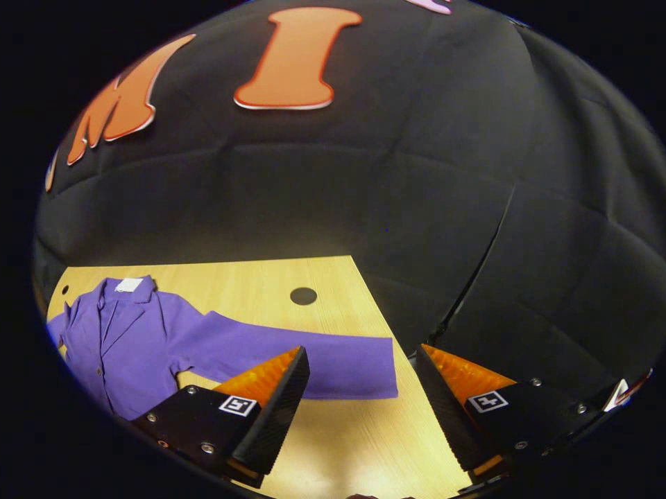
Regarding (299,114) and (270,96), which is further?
(299,114)

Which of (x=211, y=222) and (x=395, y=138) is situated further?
(x=211, y=222)

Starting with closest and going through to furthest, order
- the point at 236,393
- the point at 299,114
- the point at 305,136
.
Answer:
the point at 236,393, the point at 299,114, the point at 305,136

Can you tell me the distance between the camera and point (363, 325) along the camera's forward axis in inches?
14.50

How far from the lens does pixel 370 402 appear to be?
0.746ft

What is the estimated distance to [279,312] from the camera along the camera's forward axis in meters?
0.38

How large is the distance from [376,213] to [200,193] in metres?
0.37

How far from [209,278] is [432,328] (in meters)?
0.76

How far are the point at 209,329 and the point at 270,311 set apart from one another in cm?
12.1

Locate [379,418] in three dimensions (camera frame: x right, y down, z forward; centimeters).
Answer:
(5.2, 24.7, 20.1)

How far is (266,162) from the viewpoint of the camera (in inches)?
13.79

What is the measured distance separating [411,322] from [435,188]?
0.54 metres

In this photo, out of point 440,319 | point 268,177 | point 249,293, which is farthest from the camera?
point 440,319

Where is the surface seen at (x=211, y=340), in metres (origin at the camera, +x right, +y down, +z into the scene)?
(-0.207, 0.167, 0.300)

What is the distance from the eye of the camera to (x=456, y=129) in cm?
33.4

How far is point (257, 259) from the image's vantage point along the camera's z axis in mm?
522

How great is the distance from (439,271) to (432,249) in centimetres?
8.9

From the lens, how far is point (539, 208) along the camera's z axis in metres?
0.35

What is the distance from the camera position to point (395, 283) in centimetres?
60.7

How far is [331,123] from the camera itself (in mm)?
318

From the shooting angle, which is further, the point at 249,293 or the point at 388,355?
the point at 249,293

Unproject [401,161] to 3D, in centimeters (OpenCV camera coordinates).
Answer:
(12.9, -19.8, 38.8)

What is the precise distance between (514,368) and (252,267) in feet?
2.79
